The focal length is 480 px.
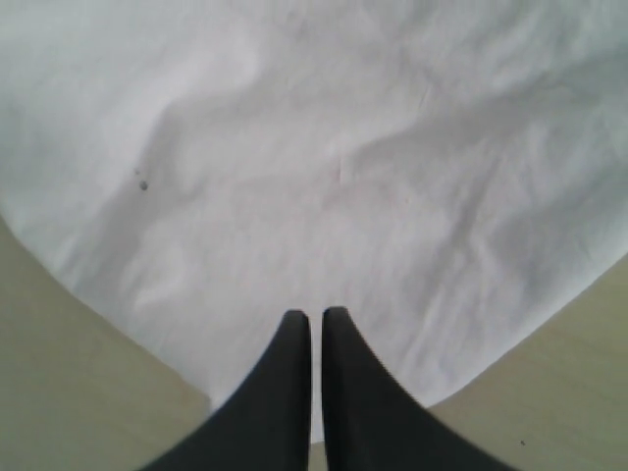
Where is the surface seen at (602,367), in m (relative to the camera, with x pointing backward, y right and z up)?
(-0.192, 0.114, -0.060)

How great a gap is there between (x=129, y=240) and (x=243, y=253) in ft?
0.181

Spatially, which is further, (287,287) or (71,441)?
(71,441)

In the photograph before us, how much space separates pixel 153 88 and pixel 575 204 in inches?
7.72

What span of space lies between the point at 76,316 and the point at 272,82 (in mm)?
181

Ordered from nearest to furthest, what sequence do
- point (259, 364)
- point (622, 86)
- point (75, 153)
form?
point (259, 364), point (622, 86), point (75, 153)

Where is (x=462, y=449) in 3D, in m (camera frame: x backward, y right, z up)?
(-0.063, 0.019, -0.031)

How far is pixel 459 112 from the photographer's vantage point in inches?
8.13

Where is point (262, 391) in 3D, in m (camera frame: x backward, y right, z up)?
(-0.081, -0.008, -0.029)

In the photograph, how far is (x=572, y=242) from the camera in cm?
18.5

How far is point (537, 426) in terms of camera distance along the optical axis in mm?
199

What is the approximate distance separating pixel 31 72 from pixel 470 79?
21.9 centimetres

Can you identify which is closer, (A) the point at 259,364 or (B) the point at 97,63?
(A) the point at 259,364

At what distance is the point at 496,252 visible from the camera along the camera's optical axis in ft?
0.633

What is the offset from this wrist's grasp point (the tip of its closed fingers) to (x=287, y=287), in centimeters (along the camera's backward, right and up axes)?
(-9.2, -1.3, 0.2)

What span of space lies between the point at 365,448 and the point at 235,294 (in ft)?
0.505

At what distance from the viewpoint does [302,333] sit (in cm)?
10.2

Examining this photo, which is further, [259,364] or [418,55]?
[418,55]

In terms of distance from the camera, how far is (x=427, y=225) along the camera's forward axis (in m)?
0.203

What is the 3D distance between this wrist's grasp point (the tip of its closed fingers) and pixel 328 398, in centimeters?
2.8

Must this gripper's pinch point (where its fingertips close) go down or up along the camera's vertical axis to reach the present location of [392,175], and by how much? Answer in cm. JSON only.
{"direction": "up", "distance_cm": 5.1}

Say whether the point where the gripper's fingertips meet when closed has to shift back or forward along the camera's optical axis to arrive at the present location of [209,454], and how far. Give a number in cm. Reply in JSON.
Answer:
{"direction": "back", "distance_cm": 5.8}

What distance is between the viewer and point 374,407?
75 mm

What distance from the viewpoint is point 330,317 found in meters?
0.110

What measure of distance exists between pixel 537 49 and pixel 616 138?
0.048m

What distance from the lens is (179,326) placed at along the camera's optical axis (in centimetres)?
20.8

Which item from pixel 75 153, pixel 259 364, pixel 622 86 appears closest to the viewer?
pixel 259 364
